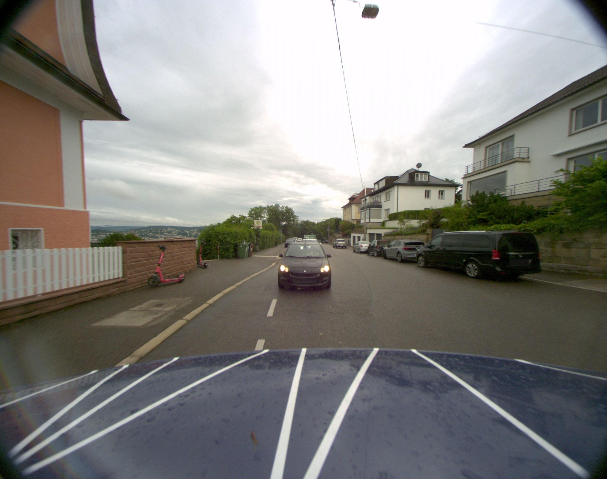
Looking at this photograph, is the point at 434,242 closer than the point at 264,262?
Yes

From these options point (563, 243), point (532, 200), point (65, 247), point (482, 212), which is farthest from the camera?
point (482, 212)

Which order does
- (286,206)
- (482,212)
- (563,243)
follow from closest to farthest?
(563,243) → (482,212) → (286,206)

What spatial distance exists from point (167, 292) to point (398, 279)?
8393 mm

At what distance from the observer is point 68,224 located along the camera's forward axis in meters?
6.07

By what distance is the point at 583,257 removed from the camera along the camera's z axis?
8.48 metres

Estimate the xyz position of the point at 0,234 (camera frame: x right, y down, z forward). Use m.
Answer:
(-6.67, -0.17, 4.67)

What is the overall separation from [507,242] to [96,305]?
1238 centimetres

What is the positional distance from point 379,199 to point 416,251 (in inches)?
1303

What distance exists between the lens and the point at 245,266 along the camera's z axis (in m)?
11.9

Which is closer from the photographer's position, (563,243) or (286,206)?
(563,243)

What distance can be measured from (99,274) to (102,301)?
641 millimetres

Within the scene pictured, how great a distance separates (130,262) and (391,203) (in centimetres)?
3959

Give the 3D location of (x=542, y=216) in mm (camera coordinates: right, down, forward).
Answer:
(14372, -1539, 12909)

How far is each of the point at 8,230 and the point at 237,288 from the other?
209 inches

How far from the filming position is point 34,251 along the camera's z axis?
5343mm

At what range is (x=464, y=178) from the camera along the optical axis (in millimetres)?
20968

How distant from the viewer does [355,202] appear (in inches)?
2431

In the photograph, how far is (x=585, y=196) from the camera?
812cm

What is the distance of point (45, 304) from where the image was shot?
13.0 feet

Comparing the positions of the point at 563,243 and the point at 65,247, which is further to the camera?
the point at 563,243

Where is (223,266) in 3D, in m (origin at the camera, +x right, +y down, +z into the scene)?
(-4.34, 1.34, 11.44)

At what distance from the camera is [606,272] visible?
783 cm
